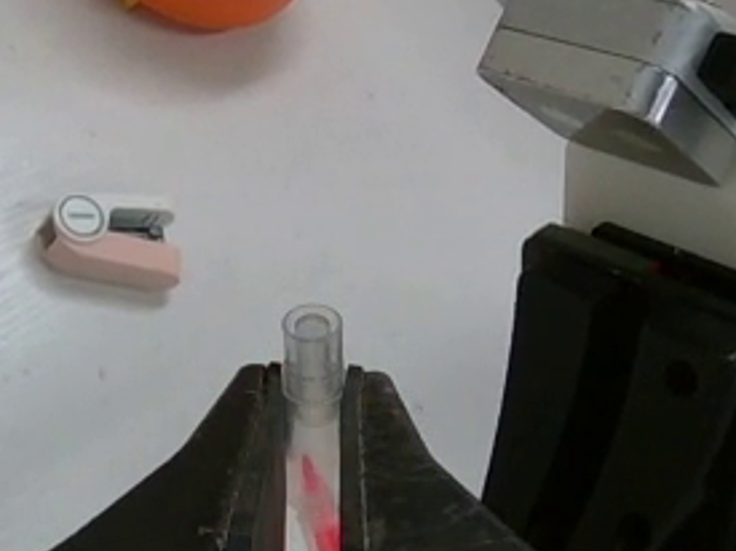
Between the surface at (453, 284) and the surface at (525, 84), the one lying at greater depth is the surface at (453, 284).
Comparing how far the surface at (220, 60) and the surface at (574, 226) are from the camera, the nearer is the surface at (574, 226).
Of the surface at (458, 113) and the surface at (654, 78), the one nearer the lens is the surface at (654, 78).
